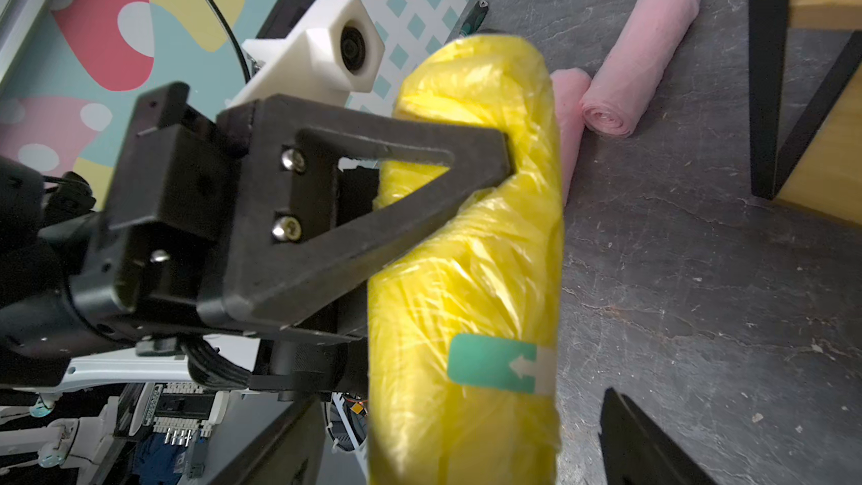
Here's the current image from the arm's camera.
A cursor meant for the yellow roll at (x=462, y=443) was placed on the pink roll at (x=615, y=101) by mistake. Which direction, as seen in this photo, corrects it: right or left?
Left
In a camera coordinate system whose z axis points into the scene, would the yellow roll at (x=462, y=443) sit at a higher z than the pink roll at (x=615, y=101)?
No
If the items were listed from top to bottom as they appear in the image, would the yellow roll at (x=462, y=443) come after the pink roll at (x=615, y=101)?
Yes
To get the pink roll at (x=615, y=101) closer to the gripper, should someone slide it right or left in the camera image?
Left
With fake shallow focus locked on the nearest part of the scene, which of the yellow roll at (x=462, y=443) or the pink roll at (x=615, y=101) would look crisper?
The yellow roll
